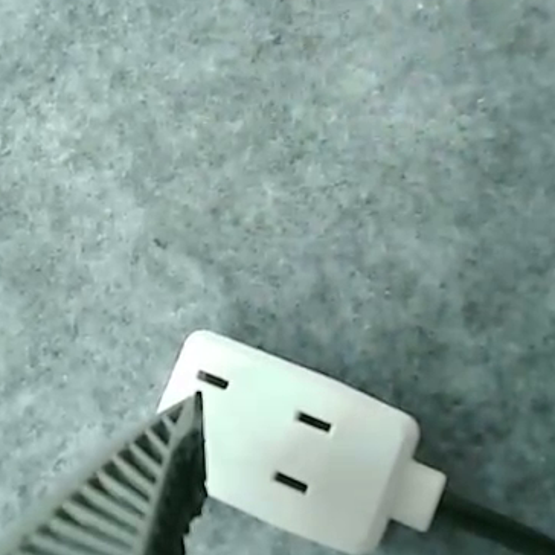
**Question:** How long does the white outlet socket measure from end to end?
[A] 147mm
[B] 57mm
[C] 91mm
**Answer:** [B] 57mm

**Question:** How wide must the gripper open to fit around the white outlet socket?
[A] 29mm
[B] 43mm
**Answer:** [A] 29mm

**Question:** Camera distance of the white outlet socket?
[A] 79mm
[B] 211mm
[C] 129mm
[D] 49mm
**Answer:** [C] 129mm

